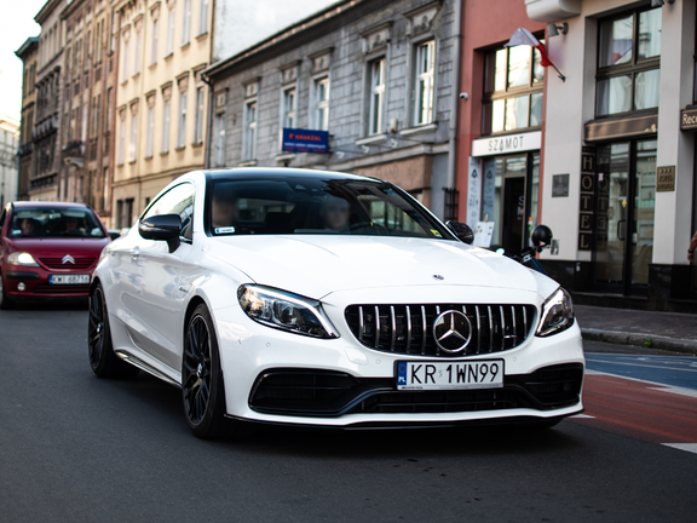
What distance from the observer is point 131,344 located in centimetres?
654

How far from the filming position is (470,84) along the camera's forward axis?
2024 centimetres

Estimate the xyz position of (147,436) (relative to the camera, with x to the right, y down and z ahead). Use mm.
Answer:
(-1073, 931, 5073)

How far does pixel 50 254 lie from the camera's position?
14.1 meters

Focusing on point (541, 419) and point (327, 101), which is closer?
point (541, 419)

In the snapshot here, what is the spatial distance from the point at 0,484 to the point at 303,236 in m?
2.06

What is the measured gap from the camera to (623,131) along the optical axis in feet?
52.8

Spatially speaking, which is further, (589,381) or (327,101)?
(327,101)

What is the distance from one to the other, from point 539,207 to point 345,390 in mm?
14375

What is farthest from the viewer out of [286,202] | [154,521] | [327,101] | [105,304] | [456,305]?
[327,101]

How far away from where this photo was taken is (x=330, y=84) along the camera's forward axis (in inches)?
1061

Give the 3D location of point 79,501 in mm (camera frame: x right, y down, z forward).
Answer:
(-1080, 964, 3823)

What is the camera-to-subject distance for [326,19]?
26.9 meters

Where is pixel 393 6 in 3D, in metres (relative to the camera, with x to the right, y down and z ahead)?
(1.12, -6.31, 23.58)

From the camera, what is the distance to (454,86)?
20525mm

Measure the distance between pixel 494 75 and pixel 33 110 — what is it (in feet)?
209

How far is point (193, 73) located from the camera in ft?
127

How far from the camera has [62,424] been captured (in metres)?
5.44

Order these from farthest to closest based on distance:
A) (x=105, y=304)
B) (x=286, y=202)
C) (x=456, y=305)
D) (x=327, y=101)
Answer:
1. (x=327, y=101)
2. (x=105, y=304)
3. (x=286, y=202)
4. (x=456, y=305)

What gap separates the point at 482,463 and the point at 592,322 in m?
9.33

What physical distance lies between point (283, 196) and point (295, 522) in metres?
2.68

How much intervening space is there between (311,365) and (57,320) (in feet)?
30.1
